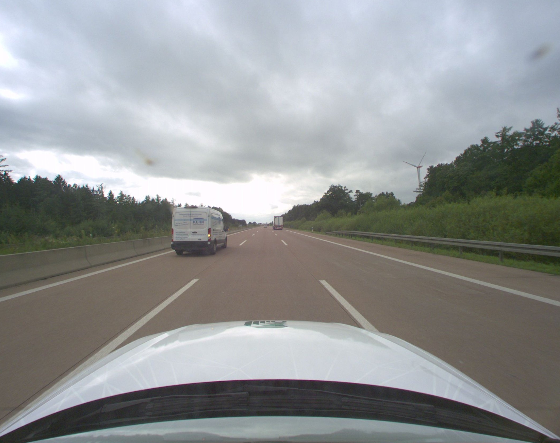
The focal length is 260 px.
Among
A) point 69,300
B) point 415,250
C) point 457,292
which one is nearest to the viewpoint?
point 69,300

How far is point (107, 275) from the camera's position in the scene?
25.4 feet

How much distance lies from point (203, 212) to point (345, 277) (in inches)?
262

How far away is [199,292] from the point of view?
18.7 feet

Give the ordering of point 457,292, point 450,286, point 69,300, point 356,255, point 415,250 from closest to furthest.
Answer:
point 69,300, point 457,292, point 450,286, point 356,255, point 415,250

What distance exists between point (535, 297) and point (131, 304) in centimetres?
804

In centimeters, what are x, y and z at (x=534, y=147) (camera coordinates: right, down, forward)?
(7128, -2062, 7852)

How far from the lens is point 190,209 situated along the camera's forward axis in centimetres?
1014

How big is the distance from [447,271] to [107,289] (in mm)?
9676

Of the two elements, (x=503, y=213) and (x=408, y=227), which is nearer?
(x=503, y=213)

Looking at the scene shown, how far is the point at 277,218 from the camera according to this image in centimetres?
7402

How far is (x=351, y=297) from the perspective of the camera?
5503 millimetres

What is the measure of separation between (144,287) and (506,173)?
93.3m

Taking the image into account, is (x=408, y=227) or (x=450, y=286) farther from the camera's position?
(x=408, y=227)

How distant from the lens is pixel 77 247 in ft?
29.8

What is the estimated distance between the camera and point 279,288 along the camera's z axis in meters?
6.18

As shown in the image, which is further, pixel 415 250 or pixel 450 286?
pixel 415 250

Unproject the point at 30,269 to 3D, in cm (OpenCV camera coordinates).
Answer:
(-710, 135, 683)

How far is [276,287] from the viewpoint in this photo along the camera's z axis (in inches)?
248

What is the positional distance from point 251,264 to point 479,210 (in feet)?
49.5

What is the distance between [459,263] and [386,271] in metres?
3.66

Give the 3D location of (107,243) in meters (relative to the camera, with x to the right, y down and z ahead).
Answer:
(-7.49, 0.95, 10.62)

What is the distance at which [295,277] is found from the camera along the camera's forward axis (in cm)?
756
